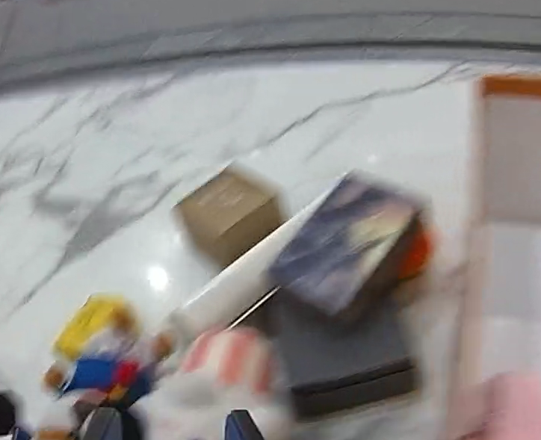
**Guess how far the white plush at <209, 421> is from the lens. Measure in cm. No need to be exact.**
~24 centimetres.

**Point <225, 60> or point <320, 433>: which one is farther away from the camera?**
Point <225, 60>.

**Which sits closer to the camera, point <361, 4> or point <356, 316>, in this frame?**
Point <356, 316>.

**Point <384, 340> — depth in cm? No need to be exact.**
~29 centimetres.

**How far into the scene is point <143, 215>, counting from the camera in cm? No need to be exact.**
~48 centimetres.

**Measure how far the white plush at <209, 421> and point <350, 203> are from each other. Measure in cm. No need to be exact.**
~16 centimetres.

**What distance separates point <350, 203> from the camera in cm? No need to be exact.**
~33 centimetres.

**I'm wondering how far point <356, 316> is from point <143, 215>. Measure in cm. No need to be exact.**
~25 centimetres.

